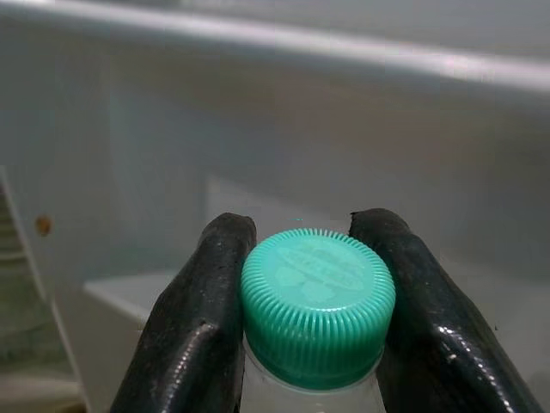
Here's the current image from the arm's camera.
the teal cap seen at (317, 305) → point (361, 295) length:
0.9 centimeters
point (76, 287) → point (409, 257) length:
29.4 centimeters
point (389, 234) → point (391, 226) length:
0.4 centimeters
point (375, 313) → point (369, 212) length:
3.4 centimeters
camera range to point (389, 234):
7.7 centimeters
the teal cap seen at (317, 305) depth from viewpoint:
6.0 centimeters
